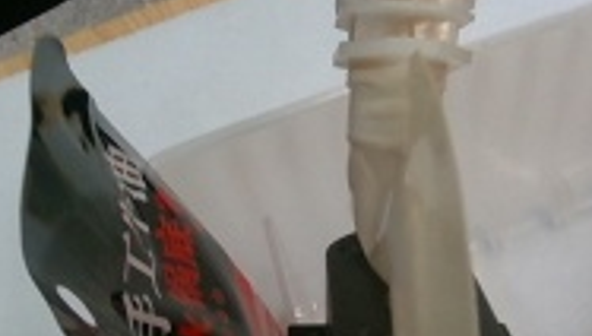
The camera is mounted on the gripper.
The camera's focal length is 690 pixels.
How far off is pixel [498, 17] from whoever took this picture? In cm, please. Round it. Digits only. 32
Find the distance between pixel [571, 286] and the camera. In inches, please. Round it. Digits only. 9
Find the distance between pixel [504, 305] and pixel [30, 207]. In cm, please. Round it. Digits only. 18
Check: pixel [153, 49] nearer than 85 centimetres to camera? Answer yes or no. yes
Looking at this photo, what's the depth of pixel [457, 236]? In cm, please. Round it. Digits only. 8
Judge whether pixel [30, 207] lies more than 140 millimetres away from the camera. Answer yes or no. no
